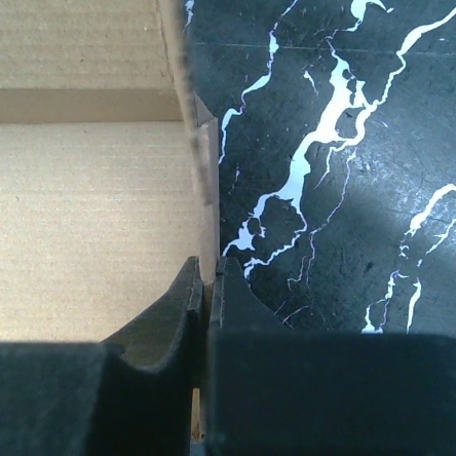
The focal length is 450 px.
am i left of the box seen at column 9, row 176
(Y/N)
N
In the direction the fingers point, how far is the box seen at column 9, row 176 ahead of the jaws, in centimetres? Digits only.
3.6
